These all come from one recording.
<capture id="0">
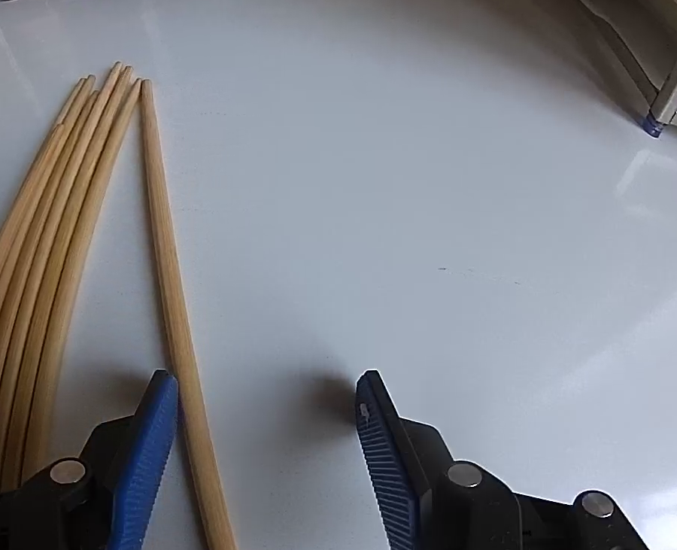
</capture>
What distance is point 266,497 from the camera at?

Approx. 0.112 metres.

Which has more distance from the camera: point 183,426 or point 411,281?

Point 411,281.

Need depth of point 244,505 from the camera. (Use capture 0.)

Approx. 0.110 metres.

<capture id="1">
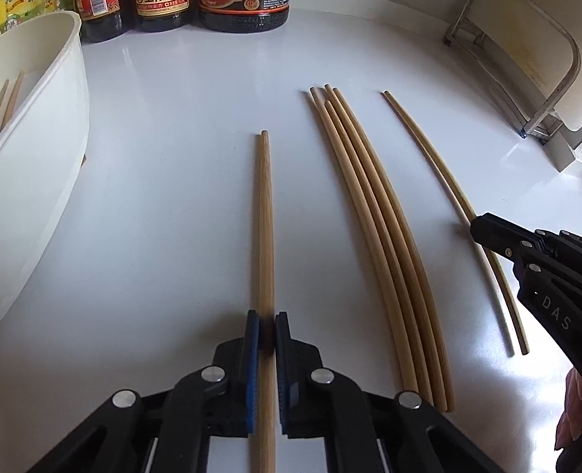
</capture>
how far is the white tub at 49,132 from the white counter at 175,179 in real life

Approx. 0.078 metres.

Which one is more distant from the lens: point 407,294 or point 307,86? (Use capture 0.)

Point 307,86.

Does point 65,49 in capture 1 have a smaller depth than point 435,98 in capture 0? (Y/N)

Y.

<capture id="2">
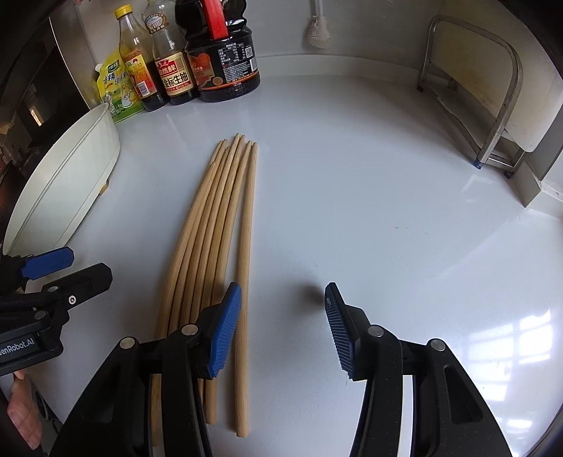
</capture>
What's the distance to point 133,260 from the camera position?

Approx. 0.153 metres.

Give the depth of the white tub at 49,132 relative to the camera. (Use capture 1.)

Approx. 0.086 metres.

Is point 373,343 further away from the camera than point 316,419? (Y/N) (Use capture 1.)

Y.

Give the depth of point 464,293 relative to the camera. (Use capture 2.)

Approx. 0.114 metres.

